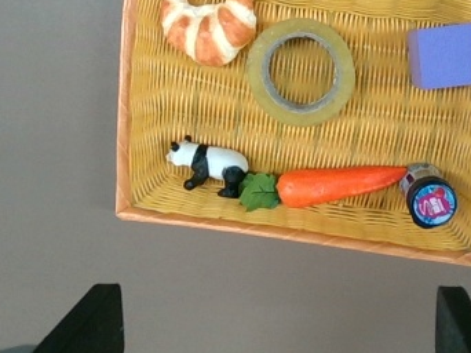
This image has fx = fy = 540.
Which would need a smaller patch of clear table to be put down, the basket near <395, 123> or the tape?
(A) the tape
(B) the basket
A
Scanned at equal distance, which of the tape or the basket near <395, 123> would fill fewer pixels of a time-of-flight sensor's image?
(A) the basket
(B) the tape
B
